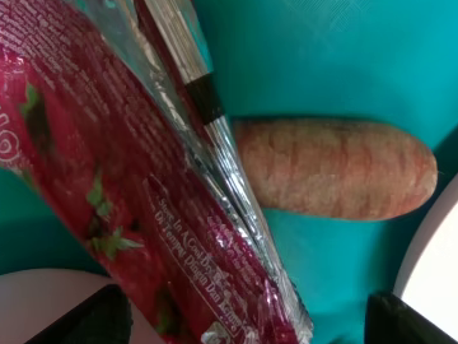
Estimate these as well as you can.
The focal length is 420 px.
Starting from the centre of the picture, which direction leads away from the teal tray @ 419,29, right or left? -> left
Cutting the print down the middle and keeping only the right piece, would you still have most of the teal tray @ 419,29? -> yes
